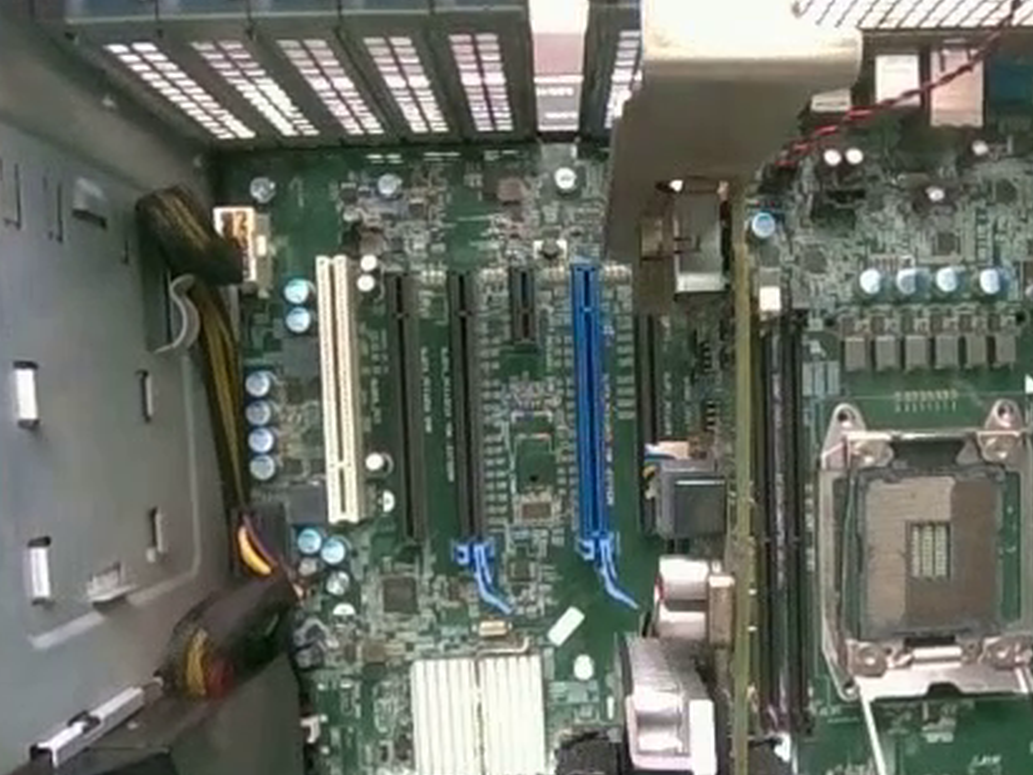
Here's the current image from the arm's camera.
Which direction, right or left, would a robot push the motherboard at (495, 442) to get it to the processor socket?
right
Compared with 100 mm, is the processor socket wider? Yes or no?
no
